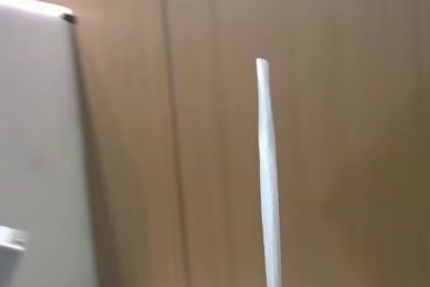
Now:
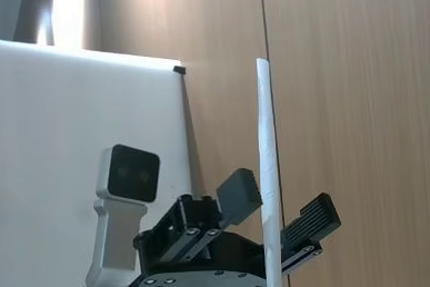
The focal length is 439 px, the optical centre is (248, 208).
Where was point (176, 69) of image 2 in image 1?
[65, 17]
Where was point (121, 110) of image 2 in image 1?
[1, 59]
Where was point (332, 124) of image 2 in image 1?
[228, 83]
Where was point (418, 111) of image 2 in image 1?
[309, 74]
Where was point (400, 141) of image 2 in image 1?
[292, 103]
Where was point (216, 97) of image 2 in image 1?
[109, 51]
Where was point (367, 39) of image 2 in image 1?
out of view
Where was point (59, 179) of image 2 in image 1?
out of view
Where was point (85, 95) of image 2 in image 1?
out of view
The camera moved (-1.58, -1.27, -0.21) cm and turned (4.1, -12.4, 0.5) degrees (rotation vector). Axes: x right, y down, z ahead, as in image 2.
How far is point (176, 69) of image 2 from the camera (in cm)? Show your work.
Same point in image 1: (65, 17)
Lens distortion: small
Without the rotation = (65, 17) rotated by (-4.1, 12.4, -0.5) degrees = (171, 65)
Shift in x = 171 - 176 = -5 px, too small to triangulate
Estimated depth ≈ 108.9 cm
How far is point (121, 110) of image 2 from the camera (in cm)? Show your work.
Same point in image 1: (1, 59)
Lens distortion: small
Without the rotation = (1, 59) rotated by (-4.1, 12.4, -0.5) degrees = (117, 106)
Shift in x = 117 - 121 = -4 px, too small to triangulate
Estimated depth ≈ 101.2 cm
